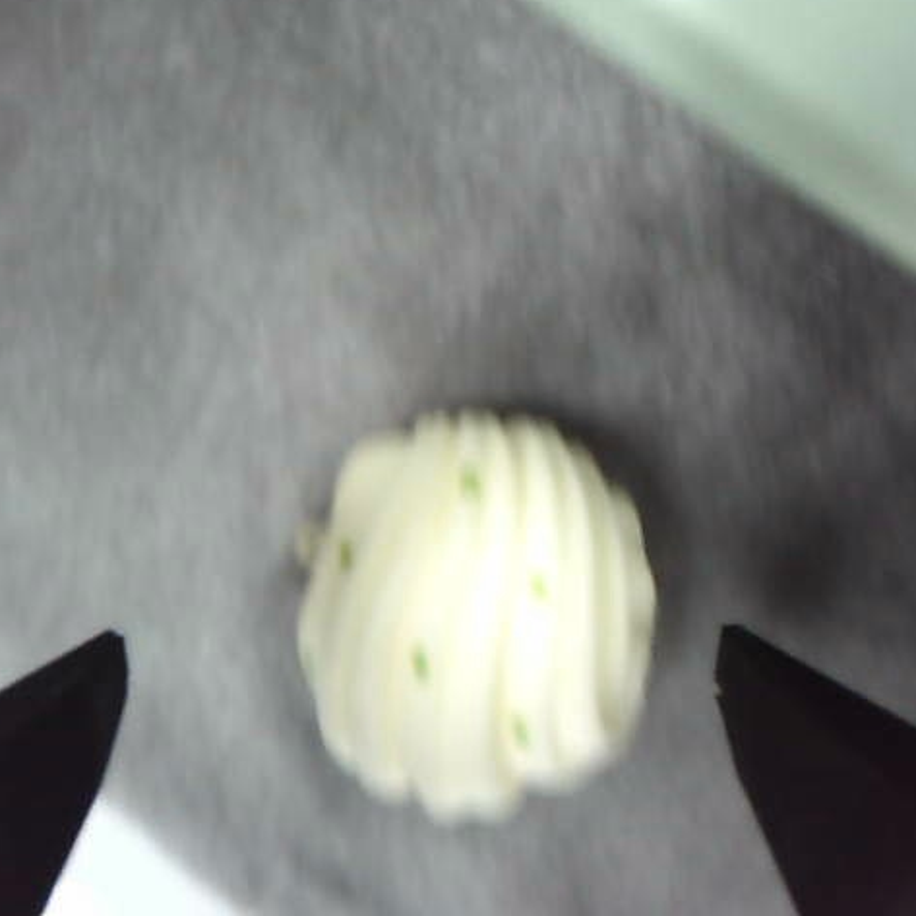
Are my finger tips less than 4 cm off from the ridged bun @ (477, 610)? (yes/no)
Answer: yes
